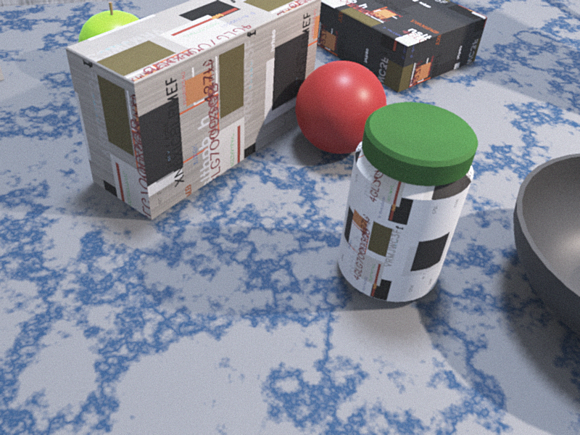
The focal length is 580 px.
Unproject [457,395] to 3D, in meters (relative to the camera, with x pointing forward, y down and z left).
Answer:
(0.293, 0.090, -0.084)

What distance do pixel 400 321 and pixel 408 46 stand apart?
261 millimetres

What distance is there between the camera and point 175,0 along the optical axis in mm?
637

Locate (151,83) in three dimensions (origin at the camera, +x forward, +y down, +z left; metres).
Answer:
(0.319, -0.073, 0.076)

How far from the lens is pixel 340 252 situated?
1.122 feet

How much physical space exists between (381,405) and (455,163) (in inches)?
4.83

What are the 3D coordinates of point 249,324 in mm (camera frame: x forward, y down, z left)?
(318, 58, 22)

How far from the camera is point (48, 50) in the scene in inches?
21.06

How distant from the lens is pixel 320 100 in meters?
0.399

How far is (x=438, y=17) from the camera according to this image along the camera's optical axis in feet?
1.753

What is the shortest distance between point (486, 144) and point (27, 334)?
355 mm

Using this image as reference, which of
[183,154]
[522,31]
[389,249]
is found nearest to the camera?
[389,249]

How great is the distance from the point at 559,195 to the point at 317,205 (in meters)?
0.155

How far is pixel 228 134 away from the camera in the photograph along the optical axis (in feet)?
1.306

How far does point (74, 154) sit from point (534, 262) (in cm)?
31.4

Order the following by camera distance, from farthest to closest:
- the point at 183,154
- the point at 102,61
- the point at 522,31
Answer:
the point at 522,31 → the point at 183,154 → the point at 102,61

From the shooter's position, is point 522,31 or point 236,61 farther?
point 522,31

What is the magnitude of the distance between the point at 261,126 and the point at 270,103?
0.018 metres

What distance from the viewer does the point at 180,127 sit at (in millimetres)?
355

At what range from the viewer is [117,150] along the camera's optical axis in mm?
356

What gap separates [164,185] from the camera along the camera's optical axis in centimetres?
36.8
